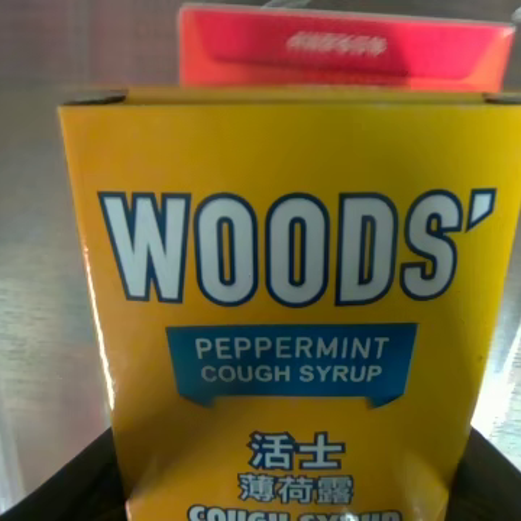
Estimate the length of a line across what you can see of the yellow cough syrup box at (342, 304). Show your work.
Physical size ≈ 5.5 cm
Opposite edges: (93, 304), (498, 304)
Apparent size = 498 - 93 = 405 px
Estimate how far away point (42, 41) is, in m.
0.151
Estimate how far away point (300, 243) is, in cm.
5.8
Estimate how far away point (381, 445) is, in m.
0.068
